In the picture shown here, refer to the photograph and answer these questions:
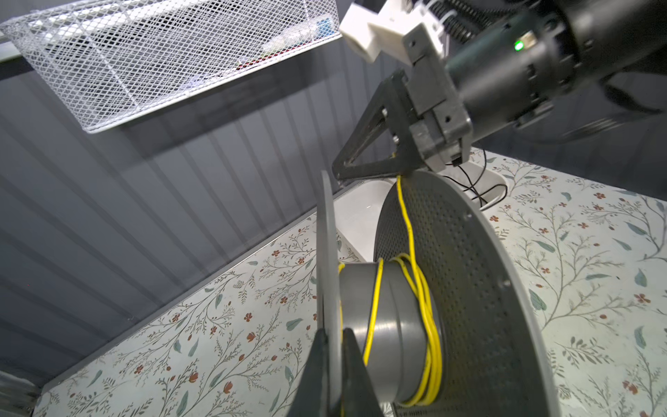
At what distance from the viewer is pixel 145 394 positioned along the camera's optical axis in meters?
0.400

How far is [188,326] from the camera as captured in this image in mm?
476

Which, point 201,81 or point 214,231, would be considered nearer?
point 201,81

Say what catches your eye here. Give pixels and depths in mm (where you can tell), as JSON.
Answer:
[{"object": "thin yellow wire", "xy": [409, 227]}, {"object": "perforated flange", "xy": [469, 289], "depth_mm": 102}]

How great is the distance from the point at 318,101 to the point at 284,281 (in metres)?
0.396

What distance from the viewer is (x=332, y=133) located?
0.618m

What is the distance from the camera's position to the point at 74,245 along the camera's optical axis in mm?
421

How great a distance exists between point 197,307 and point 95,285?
19.2 cm

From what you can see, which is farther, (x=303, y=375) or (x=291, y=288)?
(x=291, y=288)

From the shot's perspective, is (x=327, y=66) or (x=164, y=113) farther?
(x=327, y=66)

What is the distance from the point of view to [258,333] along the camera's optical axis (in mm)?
430

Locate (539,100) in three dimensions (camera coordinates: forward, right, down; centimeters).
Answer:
(13.3, 11.7, -5.8)

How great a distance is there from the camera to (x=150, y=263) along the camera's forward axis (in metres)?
0.505

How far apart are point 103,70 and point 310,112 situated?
36.6cm

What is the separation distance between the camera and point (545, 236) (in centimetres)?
42.8

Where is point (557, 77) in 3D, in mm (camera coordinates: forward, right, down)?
(125, 119, -66)

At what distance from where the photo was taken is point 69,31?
0.241 meters

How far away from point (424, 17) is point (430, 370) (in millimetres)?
205
